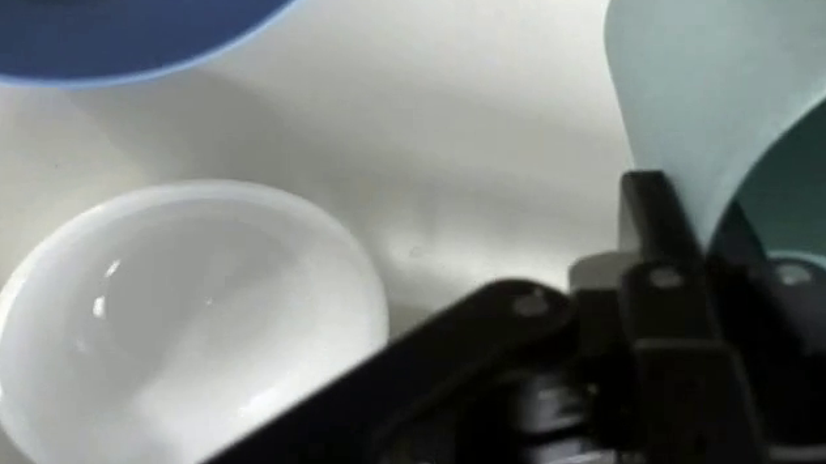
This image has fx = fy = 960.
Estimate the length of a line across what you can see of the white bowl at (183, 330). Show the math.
Actual size ≈ 13.3 cm
Edge pixels: (0, 427), (333, 216)
Size in pixels = √((333 - 0)² + (427 - 216)²) = 394 px
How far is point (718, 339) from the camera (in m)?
0.107
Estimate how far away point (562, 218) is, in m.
0.423
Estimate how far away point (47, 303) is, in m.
0.331
